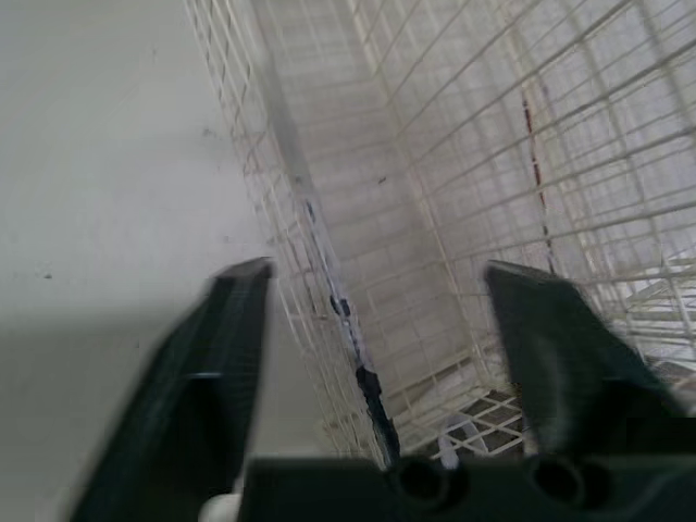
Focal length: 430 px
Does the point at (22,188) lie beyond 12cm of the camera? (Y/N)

Y.

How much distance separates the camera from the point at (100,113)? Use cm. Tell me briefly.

The point at (100,113) sits about 16.2cm away.

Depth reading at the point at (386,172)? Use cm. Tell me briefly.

Depth: 19.8cm.

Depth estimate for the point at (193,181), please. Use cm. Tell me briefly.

Maybe 16.9cm.

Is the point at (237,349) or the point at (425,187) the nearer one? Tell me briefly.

Closer: the point at (237,349)

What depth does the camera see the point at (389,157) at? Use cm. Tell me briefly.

Approximately 19.9cm.

